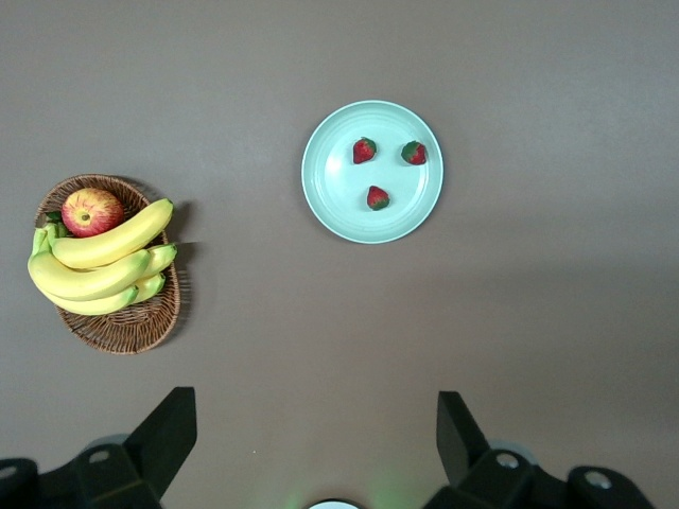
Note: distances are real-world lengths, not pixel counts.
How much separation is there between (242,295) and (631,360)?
619 millimetres

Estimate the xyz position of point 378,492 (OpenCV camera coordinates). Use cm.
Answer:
(6.1, 40.2, 70.3)

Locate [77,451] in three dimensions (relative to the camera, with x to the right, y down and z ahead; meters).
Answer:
(-0.463, 0.336, 0.712)

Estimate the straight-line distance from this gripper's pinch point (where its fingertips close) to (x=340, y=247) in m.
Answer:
0.467

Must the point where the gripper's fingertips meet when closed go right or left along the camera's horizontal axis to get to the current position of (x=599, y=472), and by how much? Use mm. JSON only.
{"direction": "right", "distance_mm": 72}

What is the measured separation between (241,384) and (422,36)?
1.949ft

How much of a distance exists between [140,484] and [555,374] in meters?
0.692

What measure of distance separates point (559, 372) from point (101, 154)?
78.3 cm

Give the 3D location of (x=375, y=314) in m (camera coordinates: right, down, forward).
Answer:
(0.050, 0.086, 0.642)

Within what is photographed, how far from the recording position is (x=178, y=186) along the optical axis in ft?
2.019

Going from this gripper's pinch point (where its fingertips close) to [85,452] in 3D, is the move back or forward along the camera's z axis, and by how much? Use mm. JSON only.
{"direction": "back", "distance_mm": 60}

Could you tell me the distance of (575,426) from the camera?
2.178ft

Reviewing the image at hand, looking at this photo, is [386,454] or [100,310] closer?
[100,310]

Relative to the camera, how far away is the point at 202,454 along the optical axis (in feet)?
2.310

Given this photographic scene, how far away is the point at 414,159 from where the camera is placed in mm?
571

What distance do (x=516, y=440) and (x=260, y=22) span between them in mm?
752

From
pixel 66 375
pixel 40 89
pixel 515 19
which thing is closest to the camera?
pixel 515 19

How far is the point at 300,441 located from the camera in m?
0.691

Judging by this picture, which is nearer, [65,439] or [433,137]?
[433,137]

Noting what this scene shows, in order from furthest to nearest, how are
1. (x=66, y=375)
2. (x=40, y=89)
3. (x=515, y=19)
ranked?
(x=66, y=375), (x=40, y=89), (x=515, y=19)

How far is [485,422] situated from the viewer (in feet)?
2.194

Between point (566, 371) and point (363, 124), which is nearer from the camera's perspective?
point (363, 124)

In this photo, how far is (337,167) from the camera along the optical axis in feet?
1.960

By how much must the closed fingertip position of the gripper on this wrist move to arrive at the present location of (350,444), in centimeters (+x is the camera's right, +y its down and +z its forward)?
(2.3, 25.0, 52.4)

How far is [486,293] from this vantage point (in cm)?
62.8

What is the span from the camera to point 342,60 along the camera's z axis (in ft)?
1.883

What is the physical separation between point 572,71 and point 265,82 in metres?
0.428
